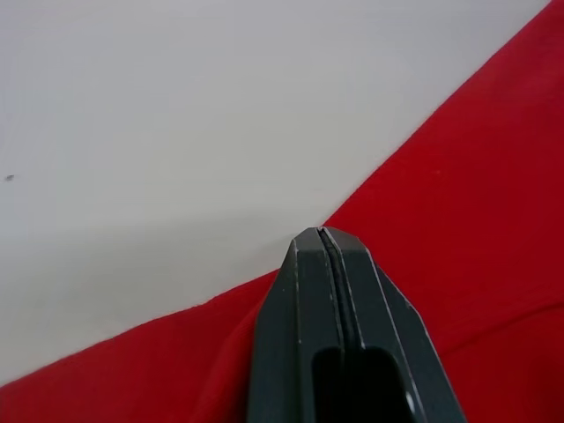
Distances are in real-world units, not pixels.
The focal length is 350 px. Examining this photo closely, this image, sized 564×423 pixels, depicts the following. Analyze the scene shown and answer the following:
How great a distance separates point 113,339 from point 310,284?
54 millimetres

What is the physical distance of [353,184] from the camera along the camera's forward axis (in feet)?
0.39

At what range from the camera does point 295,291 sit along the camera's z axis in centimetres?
6.4

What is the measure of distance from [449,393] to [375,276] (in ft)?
0.07

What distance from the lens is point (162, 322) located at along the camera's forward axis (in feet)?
0.30

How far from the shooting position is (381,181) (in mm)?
118

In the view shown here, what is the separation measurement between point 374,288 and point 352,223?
0.05 m

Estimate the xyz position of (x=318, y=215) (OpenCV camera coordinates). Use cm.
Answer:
(1.2, 0.2, 11.5)

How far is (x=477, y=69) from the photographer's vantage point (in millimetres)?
161

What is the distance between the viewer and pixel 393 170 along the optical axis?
0.12 meters

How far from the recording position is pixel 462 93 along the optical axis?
145 mm

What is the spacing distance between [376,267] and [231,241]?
0.05 meters

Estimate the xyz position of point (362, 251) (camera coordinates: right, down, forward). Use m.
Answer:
(0.017, 0.008, 0.072)

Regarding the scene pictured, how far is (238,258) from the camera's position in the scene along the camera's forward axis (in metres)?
0.11

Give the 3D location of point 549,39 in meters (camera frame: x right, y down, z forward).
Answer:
(0.134, -0.086, 0.171)

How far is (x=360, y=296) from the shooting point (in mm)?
62
